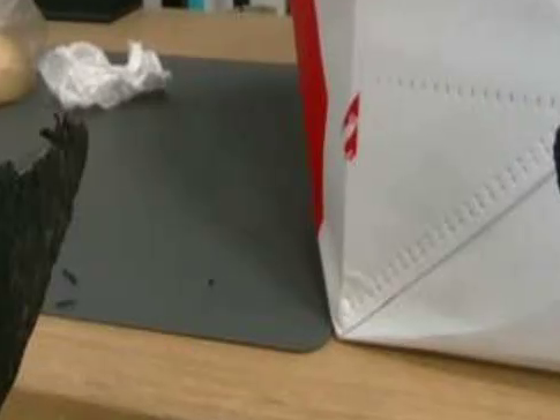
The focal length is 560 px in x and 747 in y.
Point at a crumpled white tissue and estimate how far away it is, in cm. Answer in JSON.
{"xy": [99, 72], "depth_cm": 49.4}
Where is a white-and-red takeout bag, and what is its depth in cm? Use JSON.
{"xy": [529, 15], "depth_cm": 21.3}
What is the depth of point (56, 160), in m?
0.111
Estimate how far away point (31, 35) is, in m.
0.556
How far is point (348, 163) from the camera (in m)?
0.247
